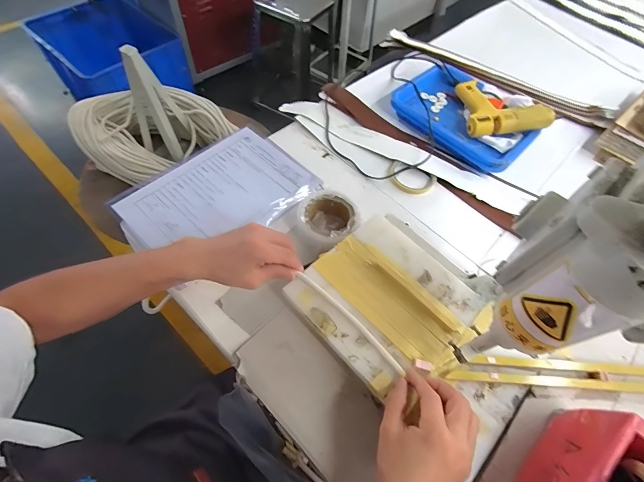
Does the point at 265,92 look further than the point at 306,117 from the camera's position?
Yes

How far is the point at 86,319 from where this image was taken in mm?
384

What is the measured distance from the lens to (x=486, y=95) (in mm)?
704

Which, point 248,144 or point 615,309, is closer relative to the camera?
point 615,309

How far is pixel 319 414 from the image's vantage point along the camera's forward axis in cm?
41.0

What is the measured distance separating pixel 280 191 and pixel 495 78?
629 mm

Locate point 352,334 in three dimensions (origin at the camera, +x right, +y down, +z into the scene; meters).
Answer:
(0.039, 0.119, 0.412)

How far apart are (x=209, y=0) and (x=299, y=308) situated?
1553 mm

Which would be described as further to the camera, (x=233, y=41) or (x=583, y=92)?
(x=233, y=41)

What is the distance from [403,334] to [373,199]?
270mm

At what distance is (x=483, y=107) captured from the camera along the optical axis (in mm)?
675

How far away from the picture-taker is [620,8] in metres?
1.022

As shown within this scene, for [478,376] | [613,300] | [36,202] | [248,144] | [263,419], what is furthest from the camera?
[36,202]

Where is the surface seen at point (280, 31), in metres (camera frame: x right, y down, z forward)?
(-0.207, -1.057, 1.635)

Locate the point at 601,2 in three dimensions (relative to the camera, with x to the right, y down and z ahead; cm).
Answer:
(90.0, -76.9, 104.3)

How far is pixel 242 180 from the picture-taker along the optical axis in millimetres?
594

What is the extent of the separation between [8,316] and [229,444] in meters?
0.362

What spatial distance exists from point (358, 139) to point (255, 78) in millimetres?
1328

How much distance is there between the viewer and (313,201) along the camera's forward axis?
1.752ft

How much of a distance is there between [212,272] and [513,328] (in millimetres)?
316

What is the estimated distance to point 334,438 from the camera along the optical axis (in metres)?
0.398

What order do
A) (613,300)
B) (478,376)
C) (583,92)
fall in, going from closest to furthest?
(613,300) < (478,376) < (583,92)

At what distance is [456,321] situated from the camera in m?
0.428
